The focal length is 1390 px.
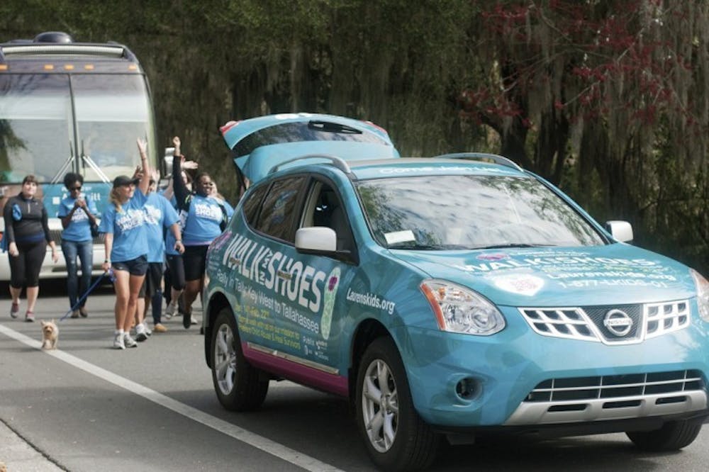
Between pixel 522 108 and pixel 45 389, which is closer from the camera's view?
pixel 45 389

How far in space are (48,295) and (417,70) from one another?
6.83 meters

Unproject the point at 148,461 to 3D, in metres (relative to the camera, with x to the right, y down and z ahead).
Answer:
(-1.12, 1.23, 7.56)

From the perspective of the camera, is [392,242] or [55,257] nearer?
[392,242]

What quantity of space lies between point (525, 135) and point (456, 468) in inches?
645

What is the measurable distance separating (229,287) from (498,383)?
301 centimetres

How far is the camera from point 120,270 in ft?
42.9

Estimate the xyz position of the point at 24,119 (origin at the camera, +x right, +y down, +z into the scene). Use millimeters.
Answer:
(-4568, -1614, 19188)

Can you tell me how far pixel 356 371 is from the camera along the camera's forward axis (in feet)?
24.5

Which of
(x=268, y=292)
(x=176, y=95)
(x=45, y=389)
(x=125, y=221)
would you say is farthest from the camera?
(x=176, y=95)

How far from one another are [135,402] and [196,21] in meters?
15.1

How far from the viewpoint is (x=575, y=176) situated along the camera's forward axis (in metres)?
22.1

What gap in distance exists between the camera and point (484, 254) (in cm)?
725

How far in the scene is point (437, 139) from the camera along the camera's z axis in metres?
22.2

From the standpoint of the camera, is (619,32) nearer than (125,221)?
No

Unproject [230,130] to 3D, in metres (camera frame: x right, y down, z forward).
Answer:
(-1.15, -0.97, 12.80)

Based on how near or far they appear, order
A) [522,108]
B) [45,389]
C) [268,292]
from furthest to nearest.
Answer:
1. [522,108]
2. [45,389]
3. [268,292]

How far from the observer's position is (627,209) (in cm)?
2145

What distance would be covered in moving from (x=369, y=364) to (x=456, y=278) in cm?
74

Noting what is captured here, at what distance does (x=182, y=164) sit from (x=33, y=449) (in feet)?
26.0

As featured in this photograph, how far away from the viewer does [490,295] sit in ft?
21.8

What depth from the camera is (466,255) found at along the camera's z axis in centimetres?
723

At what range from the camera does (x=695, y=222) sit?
2167 cm
